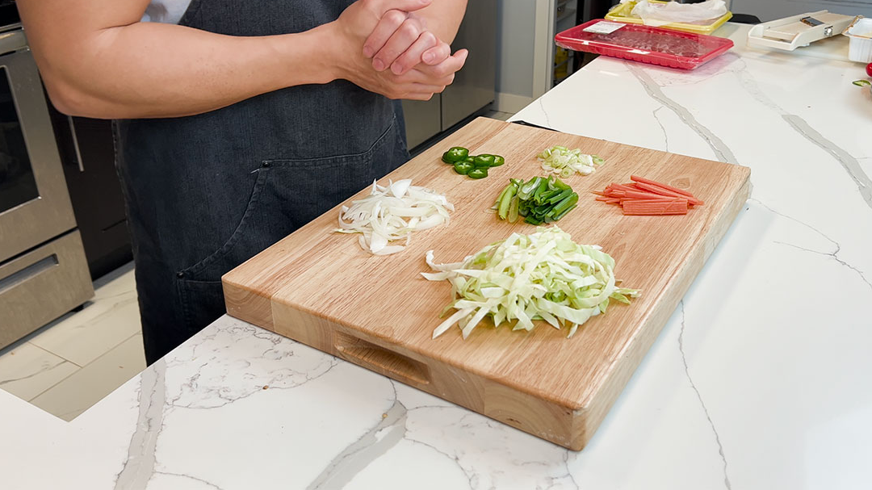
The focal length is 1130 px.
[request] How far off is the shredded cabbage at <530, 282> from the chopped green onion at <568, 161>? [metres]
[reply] 0.33 meters
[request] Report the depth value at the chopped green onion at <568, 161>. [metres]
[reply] 1.37 meters
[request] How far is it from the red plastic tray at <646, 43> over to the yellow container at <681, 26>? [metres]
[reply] 0.10 meters
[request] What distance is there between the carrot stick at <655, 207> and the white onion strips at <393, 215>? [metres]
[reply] 0.29 meters
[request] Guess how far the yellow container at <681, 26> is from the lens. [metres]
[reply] 1.97 meters
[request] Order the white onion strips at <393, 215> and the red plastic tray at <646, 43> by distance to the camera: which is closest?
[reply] the white onion strips
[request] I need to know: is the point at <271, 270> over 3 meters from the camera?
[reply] no
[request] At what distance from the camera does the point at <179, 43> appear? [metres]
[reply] 1.13 meters
